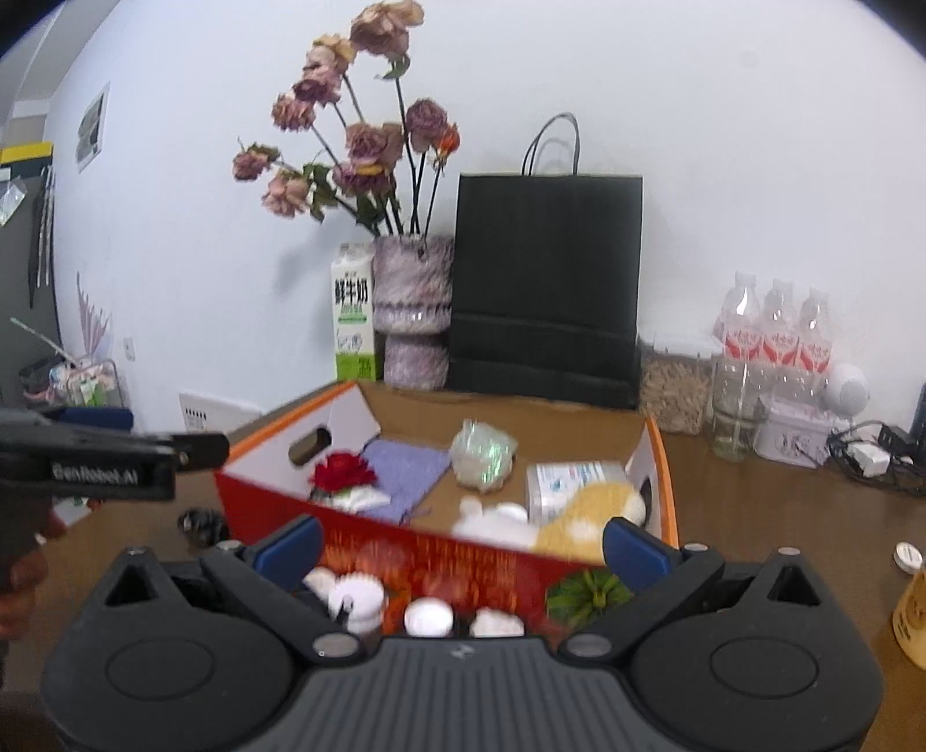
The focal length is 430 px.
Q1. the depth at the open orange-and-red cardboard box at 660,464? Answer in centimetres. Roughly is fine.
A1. 31 centimetres or so.

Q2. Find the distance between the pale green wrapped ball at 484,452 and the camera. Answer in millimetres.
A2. 381 millimetres, roughly.

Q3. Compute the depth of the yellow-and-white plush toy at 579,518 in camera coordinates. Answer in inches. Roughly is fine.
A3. The depth is 10 inches.

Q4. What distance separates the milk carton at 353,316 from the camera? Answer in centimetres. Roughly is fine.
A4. Approximately 68 centimetres.

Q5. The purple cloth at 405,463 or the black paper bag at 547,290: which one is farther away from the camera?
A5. The black paper bag is deeper.

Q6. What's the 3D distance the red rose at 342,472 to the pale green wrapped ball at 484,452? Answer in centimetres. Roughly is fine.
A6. Around 13 centimetres.

